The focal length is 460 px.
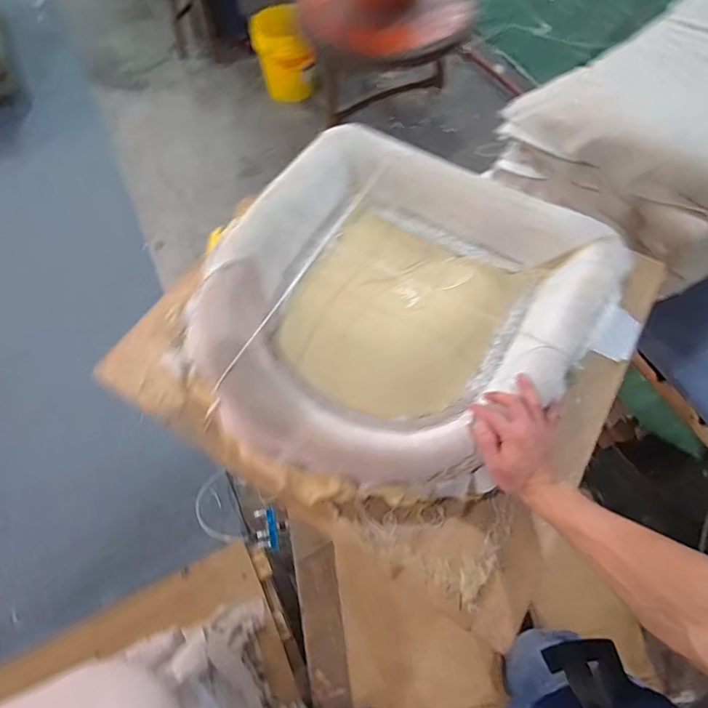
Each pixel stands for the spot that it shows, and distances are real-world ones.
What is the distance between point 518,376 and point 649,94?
0.942m

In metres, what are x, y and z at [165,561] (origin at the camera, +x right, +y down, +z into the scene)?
(-0.642, 0.706, 1.552)

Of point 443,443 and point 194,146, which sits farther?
point 194,146

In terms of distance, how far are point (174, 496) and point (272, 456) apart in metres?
1.187

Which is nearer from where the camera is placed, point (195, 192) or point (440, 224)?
point (440, 224)

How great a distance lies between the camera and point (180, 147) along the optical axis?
211.5 centimetres

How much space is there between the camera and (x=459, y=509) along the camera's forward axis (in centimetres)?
63.1

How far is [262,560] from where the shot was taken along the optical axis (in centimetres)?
142.5

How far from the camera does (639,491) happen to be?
4.966ft

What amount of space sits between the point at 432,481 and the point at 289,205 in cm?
52.9

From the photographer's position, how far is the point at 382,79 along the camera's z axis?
2.529 m

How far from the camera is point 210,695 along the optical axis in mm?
1011

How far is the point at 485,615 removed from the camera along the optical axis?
22.62 inches

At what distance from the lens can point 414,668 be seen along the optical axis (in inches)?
46.89

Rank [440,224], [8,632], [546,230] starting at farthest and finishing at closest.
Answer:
[8,632], [440,224], [546,230]

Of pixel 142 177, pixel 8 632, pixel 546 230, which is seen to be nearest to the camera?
pixel 546 230

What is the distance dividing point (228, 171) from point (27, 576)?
6.067 ft

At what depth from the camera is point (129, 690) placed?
97.0 cm

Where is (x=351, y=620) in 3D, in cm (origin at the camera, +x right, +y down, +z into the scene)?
(-0.7, 71.4, 122.3)

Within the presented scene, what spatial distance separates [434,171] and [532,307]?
30.9 cm

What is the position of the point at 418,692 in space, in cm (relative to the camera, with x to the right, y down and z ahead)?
(16.5, 87.0, 117.3)

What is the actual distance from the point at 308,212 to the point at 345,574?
962 mm

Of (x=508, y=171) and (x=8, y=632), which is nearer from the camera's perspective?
(x=508, y=171)
